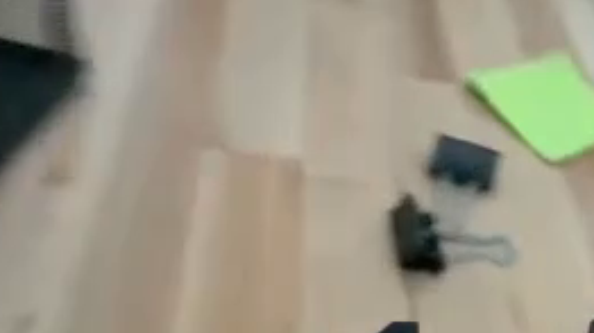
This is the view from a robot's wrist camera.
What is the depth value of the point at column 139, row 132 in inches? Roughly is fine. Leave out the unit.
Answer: 14
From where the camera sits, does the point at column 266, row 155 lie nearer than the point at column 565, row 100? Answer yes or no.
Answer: Yes.
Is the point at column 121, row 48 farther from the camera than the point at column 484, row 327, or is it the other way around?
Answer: point at column 121, row 48
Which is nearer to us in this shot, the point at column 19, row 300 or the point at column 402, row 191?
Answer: point at column 19, row 300
